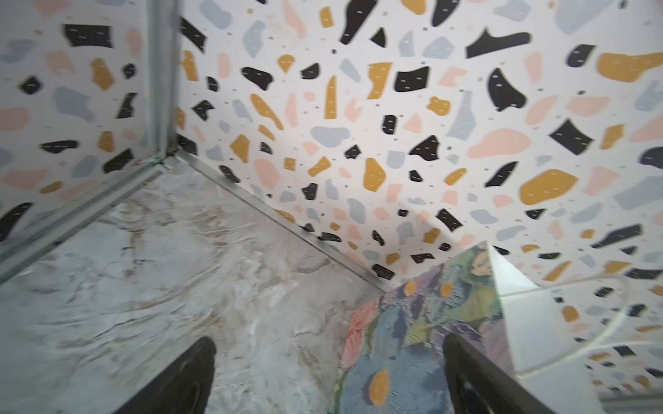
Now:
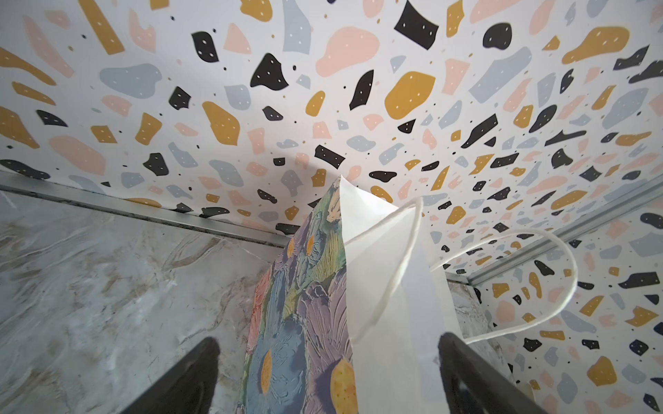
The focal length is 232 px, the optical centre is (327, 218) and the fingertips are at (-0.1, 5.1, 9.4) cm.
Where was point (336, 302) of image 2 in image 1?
[493, 340]
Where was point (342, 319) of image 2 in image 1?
[504, 354]
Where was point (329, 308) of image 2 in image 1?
[483, 344]
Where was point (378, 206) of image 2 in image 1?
[513, 277]
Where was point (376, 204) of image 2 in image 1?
[511, 274]
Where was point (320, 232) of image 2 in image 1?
[462, 281]
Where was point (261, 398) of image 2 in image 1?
[371, 409]
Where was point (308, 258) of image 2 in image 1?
[445, 300]
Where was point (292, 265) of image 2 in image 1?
[417, 302]
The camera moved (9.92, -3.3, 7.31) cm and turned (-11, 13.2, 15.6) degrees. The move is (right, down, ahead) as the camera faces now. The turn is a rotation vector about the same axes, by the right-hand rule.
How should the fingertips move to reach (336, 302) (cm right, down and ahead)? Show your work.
Same point in image 1: (493, 340)
Lens distortion: small
With the camera's turn undone = (493, 340) rotated by (11, -13.2, -15.6) degrees = (432, 244)
Parallax in x = 432 - 336 = 96 px
Pixels from centre = 432 - 327 = 105 px
Depth = (focal length · move right - pixels from centre · move ahead) / parallax = (232 · 9.92 - 105 · 7.31) / 96 = (2301.44 - 767.55) / 96 = 1533.89 / 96 = 16.0 cm
Right of the camera ≈ 0.6 cm
Down from the camera ≈ 5.4 cm
Offset = (right, down, depth) - fingertips = (0.6, 5.4, 16.0) - (-0.1, 5.1, 9.4) = (0.7, 0.3, 6.6) cm
Between the fingers? no
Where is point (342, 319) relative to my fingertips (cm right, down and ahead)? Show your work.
Same point in image 1: (504, 354)
Lens distortion: small
With the camera's turn undone = (504, 354) rotated by (11, -13.2, -15.6) degrees = (441, 252)
Parallax in x = 441 - 342 = 99 px
Pixels from centre = 441 - 327 = 114 px
Depth = (focal length · move right - pixels from centre · move ahead) / parallax = (232 · 9.92 - 114 · 7.31) / 99 = (2301.44 - 833.34) / 99 = 1468.1 / 99 = 14.8 cm
Right of the camera ≈ 0.9 cm
Down from the camera ≈ 6.0 cm
Offset = (right, down, depth) - fingertips = (0.9, 6.0, 14.8) - (-0.1, 5.1, 9.4) = (1.0, 0.9, 5.4) cm
Between the fingers? no
